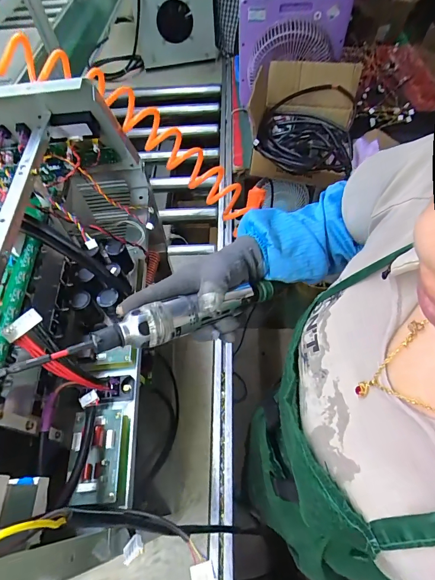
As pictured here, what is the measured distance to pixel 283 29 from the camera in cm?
91.6

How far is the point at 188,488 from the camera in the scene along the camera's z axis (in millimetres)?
625

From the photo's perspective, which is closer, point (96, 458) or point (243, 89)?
point (96, 458)

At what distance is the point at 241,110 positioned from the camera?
118.6 centimetres

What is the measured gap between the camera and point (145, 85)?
141.9 cm

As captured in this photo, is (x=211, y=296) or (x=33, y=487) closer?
(x=33, y=487)

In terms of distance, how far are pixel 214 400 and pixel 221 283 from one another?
46.0cm

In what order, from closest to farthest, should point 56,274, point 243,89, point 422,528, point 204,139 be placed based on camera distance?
point 422,528 → point 56,274 → point 243,89 → point 204,139

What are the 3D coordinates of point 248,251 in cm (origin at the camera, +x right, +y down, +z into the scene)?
(3.7, -4.6, 38.8)

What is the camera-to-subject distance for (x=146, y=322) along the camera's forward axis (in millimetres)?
314

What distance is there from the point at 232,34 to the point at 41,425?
1.657m

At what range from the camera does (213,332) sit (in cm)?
36.0

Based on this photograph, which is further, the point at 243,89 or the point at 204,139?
the point at 204,139

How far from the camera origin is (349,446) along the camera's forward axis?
0.807ft

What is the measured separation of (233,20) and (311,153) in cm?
89.0

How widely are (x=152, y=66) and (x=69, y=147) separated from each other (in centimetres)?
117.0

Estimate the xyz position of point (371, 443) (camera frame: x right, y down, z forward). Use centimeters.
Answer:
(10.9, 10.8, 23.4)

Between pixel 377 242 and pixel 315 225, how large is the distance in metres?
0.132

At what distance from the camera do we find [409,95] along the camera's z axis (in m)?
1.133

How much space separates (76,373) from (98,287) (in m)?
0.140

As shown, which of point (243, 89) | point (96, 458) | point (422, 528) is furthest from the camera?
point (243, 89)

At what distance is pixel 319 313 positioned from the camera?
312 millimetres

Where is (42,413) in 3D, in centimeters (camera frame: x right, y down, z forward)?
(-19.7, 13.9, 37.1)
